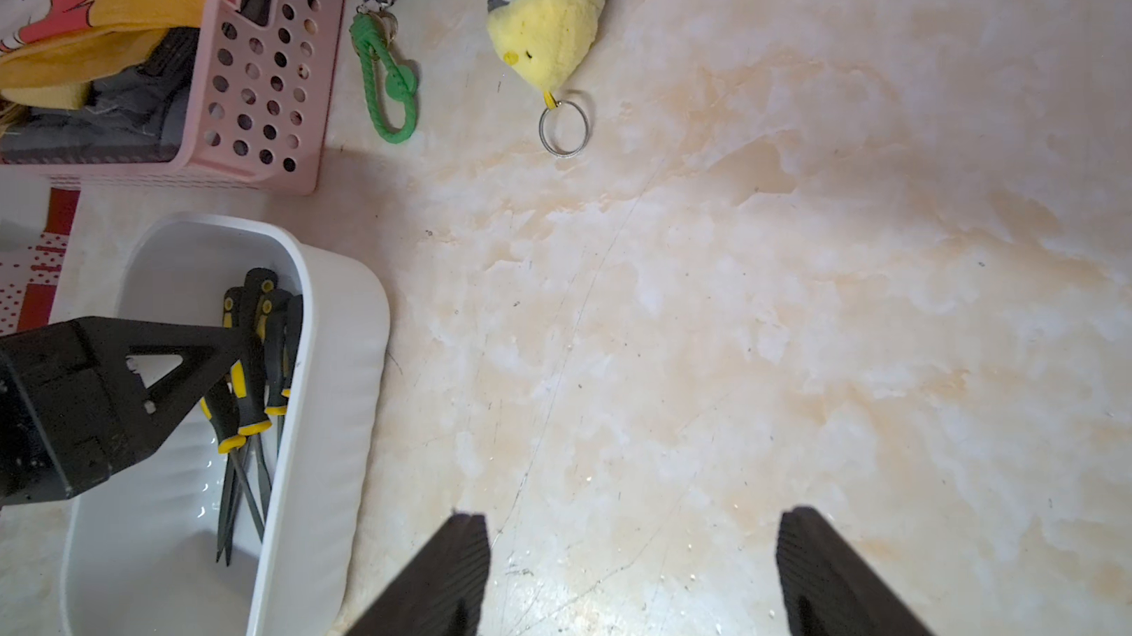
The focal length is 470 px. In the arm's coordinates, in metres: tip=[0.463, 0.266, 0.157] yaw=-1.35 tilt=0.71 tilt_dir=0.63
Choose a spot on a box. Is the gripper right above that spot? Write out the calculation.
Box: pixel (328, 391)
Going straight down, the gripper lands at: (722, 449)
Error right in the image ≈ -0.196 m
Error up in the image ≈ 0.023 m
Image right, in the arm's axes = (cos(yaw), sin(yaw)) = (cos(-1.35), sin(-1.35)) = (0.219, -0.976)
Image up, in the arm's axes = (-sin(yaw), cos(yaw)) = (0.976, 0.219)
Move = error right × image right + error up × image up = -0.196 × (0.219, -0.976) + 0.023 × (0.976, 0.219) = (-0.020, 0.196) m
Goal = tip + move = (0.463, 0.266) + (-0.020, 0.196) = (0.443, 0.462) m
Length of the move = √((-0.020)² + 0.196²) = 0.197 m
Lined up (within 0.02 m)? 0.197 ≥ 0.02, so no
